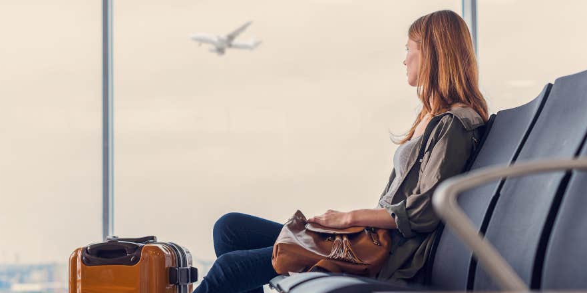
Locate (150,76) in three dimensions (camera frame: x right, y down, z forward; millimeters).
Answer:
(-746, -365, 3882)

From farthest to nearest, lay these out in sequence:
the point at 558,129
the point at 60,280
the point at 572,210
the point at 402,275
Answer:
the point at 60,280
the point at 402,275
the point at 558,129
the point at 572,210

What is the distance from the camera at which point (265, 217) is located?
391 cm

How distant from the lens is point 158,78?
3.89 meters

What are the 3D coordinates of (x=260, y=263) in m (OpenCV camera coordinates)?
(-0.09, 0.32, 2.02)

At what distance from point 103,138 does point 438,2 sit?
190 centimetres

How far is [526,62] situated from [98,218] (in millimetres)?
2360

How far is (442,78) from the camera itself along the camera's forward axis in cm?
214

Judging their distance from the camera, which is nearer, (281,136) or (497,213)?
(497,213)

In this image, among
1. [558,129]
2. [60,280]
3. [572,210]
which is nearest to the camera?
[572,210]

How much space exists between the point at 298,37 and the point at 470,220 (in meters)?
2.30

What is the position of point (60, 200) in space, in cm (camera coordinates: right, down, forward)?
(-118, 27, 378)

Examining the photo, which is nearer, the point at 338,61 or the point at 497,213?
the point at 497,213

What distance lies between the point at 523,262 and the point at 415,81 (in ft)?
3.26

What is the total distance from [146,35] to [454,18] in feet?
6.99

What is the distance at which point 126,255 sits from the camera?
8.36ft

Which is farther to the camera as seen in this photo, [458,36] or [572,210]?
[458,36]

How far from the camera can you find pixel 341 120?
3906mm

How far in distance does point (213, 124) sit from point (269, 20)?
2.07 feet

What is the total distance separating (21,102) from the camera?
3.86 meters

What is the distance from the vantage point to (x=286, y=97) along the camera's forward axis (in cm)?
391

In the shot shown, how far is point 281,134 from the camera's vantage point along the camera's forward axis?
3893 millimetres

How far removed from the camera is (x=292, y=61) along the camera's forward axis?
3940mm
